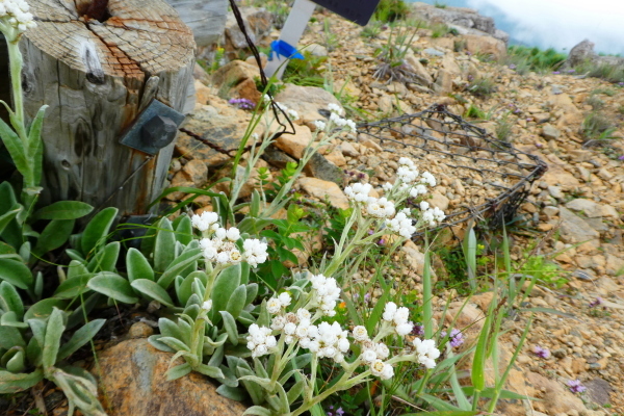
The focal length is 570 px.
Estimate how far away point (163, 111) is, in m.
0.740
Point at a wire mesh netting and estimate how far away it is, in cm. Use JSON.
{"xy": [462, 162], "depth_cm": 144.5}
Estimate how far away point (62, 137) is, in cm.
74.1
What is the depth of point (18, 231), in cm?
77.3
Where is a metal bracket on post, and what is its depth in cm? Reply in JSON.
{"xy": [153, 128], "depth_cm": 73.4}
